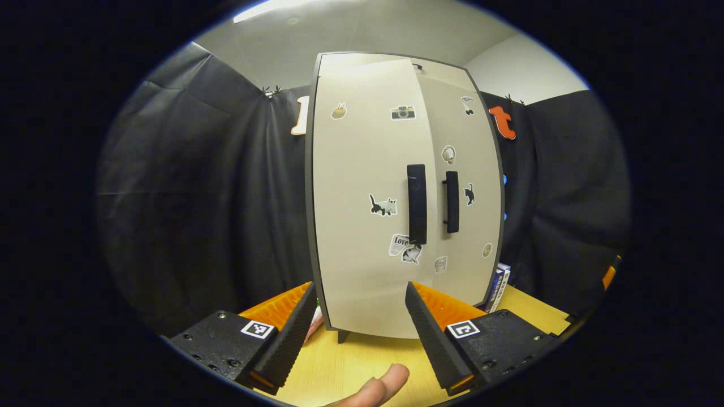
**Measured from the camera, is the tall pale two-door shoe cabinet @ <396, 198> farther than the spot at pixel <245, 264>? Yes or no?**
no

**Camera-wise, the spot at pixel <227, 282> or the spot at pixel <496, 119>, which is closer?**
the spot at pixel <227, 282>

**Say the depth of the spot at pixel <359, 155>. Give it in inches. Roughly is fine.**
14 in

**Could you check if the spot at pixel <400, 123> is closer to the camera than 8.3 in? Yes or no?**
no

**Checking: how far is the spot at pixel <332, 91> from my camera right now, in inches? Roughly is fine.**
14 in

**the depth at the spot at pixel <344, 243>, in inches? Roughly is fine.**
14 in

